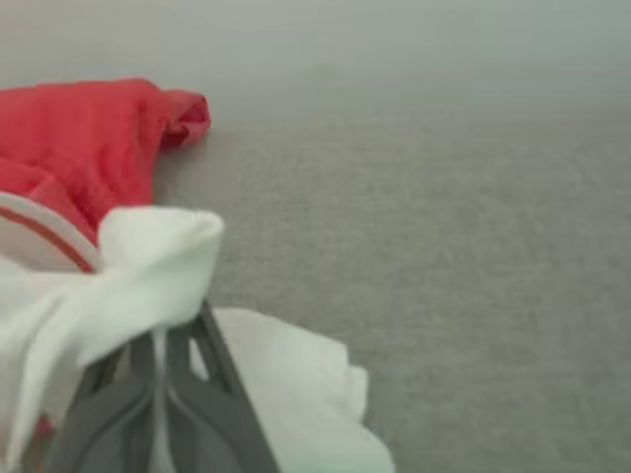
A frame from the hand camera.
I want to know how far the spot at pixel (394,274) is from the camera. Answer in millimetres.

approx. 188 mm

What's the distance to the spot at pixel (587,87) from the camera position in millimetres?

approx. 391 mm

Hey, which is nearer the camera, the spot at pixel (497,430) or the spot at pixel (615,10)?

the spot at pixel (497,430)

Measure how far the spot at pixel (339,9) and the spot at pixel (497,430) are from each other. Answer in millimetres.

approx. 247 mm

